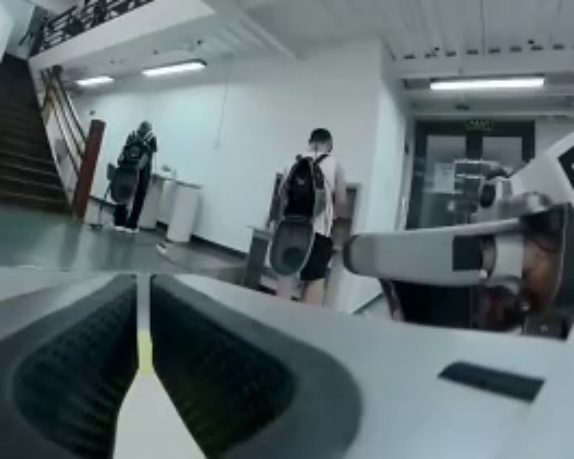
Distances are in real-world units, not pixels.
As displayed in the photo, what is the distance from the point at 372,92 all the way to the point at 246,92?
4.742ft

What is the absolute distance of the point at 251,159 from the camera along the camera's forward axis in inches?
146.58

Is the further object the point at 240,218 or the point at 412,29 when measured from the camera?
the point at 240,218

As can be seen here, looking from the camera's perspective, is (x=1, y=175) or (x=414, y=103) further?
(x=414, y=103)

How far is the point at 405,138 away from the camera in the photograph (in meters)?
4.697

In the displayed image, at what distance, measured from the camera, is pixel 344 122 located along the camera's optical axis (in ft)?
10.863

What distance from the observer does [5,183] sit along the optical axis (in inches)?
103.99

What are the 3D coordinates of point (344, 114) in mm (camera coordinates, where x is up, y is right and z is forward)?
(1093, 615, 3308)

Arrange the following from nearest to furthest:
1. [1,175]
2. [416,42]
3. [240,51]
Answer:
[1,175] → [416,42] → [240,51]

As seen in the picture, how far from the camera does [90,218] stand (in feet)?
11.503

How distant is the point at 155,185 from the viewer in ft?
13.297

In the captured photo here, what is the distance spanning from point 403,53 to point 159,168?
334.9 cm

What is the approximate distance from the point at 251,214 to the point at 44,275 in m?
2.372

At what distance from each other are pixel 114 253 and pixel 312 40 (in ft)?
9.791

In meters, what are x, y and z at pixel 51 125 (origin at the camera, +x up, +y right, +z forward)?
(1.239, -3.008, 3.371)

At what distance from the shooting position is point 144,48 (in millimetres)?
3358

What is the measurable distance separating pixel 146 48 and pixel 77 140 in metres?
1.496

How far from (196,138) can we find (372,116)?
210.7 centimetres

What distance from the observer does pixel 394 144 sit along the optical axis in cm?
398.2

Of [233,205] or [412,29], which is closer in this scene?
[412,29]

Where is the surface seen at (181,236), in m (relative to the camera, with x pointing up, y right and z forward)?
(-0.112, -1.183, 3.787)

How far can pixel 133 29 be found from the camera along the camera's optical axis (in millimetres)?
2944

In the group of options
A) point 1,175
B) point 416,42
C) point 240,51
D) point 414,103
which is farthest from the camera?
point 414,103
